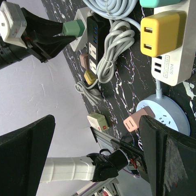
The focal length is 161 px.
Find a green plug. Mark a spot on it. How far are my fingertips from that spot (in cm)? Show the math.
Where the fingertips would meet: pixel (96, 117), depth ≈ 14.9 cm
Green plug: pixel (73, 28), depth ≈ 37.8 cm
Forward = object depth - fingertip depth = 37.8 - 14.9 = 22.9 cm
Right of the fingertips ≈ -6.7 cm
Down from the fingertips ≈ -18.6 cm
Distance = √(forward² + right² + down²) = √(22.9² + (-6.7)² + (-18.6)²) = 30.3 cm
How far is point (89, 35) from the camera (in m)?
0.378
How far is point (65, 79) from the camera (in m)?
0.761
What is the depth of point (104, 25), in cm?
34.4
